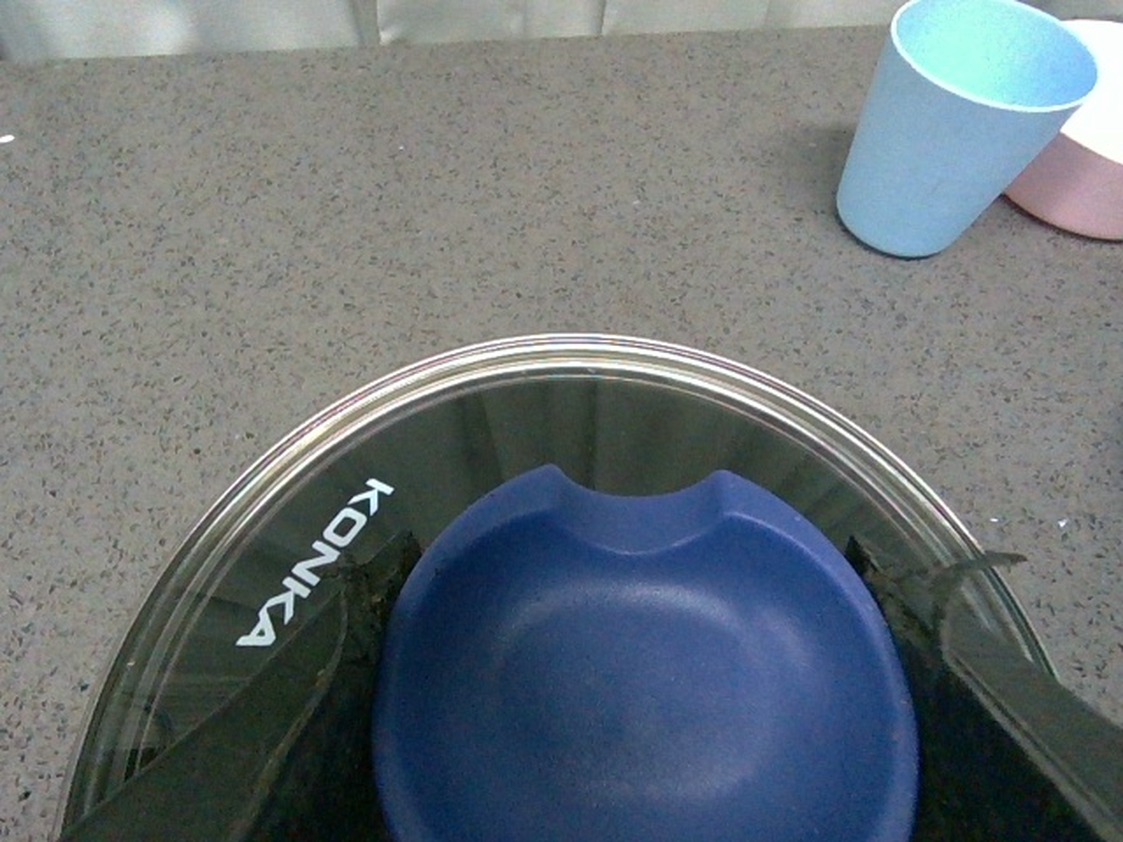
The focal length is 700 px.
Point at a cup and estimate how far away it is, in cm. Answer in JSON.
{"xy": [957, 123], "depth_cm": 25.0}
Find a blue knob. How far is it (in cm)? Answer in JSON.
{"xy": [641, 686], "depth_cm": 8.4}
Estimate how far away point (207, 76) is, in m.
0.36
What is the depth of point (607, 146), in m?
0.35
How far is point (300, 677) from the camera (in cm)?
6.9
